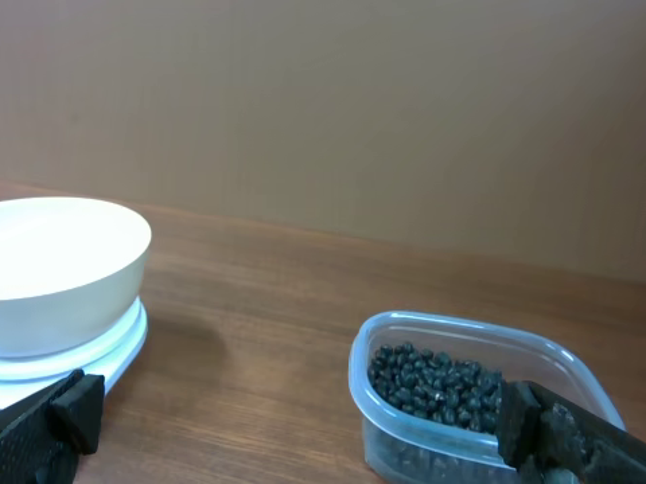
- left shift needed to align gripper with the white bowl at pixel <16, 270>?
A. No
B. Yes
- B
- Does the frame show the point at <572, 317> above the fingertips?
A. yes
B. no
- A
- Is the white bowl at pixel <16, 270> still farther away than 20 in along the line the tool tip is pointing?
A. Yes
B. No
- B
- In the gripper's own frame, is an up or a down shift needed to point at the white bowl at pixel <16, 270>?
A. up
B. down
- B
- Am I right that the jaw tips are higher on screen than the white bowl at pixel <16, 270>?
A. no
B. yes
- A
